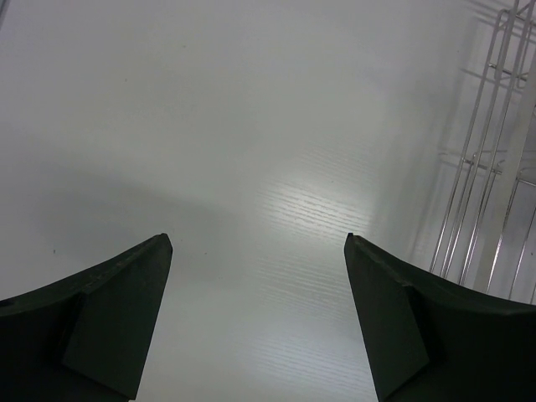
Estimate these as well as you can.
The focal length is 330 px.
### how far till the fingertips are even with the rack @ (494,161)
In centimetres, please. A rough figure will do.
approx. 19 centimetres

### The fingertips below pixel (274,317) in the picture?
no

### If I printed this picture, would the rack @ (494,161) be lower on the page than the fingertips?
no

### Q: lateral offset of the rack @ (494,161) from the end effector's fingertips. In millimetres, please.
266 millimetres to the right

